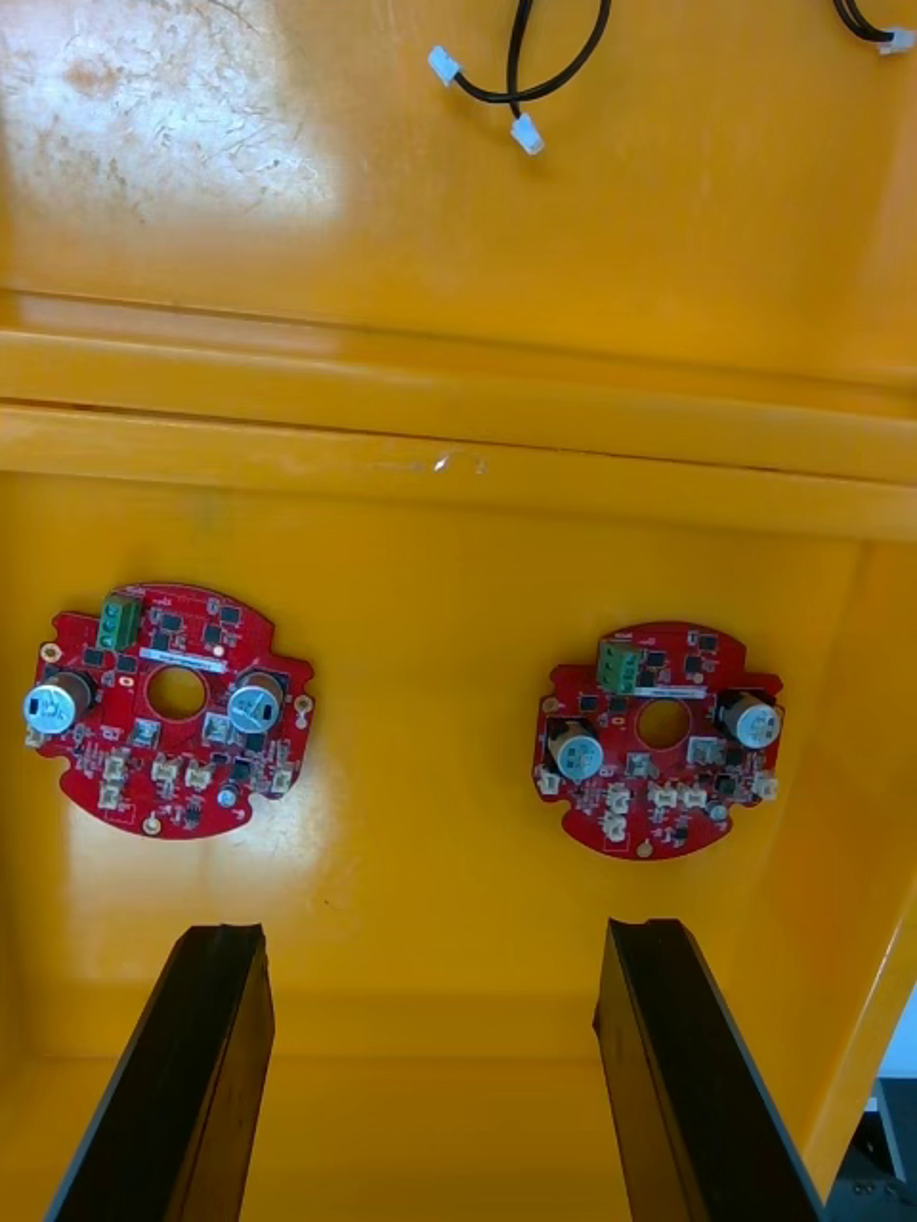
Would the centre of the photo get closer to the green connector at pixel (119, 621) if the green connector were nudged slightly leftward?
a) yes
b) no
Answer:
b
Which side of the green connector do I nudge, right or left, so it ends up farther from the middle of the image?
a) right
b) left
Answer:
a
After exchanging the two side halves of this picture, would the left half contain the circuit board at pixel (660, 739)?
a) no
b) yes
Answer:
b
